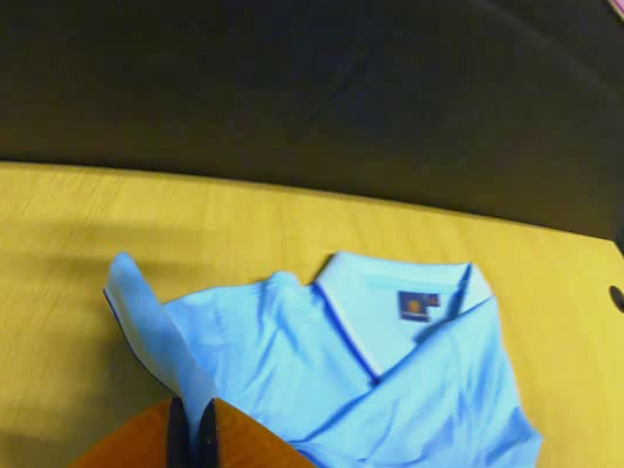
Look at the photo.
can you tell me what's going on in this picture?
a crumpled light blue garment is lying on a yellowish wooden-looking surface, with part of it lifted near the gripper at the bottom edge. a big dark area fills the top of the view behind the surface.

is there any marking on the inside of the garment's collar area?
yes, there's a small dark label with a bit of orange on it.

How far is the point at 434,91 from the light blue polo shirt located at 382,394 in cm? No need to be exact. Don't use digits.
Twenty-two centimetres

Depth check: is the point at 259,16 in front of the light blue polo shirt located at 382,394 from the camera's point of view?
Yes

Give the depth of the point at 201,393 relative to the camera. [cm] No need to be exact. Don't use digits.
Fourteen centimetres

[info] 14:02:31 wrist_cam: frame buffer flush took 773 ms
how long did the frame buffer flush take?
773 ms

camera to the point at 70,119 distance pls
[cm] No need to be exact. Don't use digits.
Twenty-two centimetres

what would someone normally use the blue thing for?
it's a piece of clothing, so it's for wearing on the upper body.

